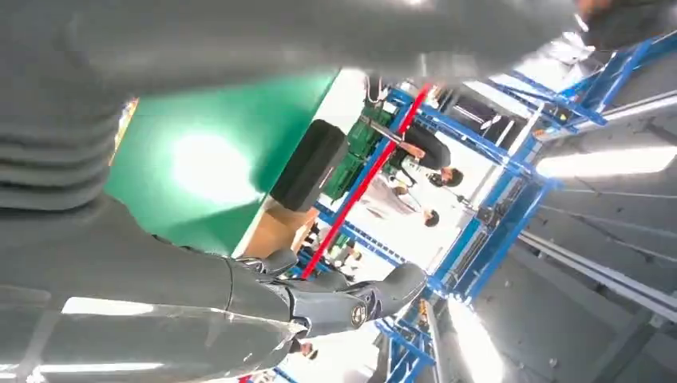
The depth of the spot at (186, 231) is 67 cm.
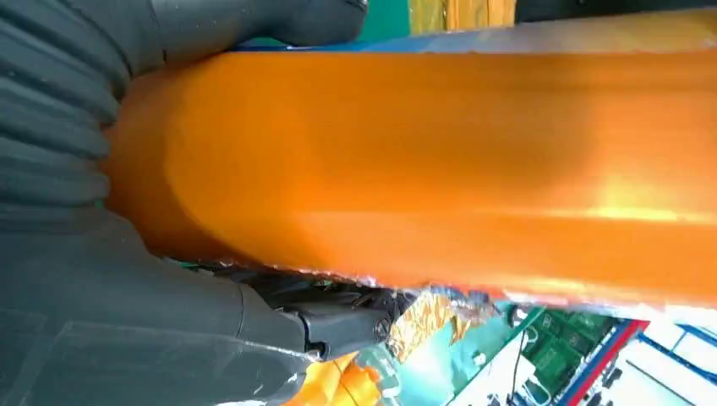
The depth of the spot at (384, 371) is 39 cm.
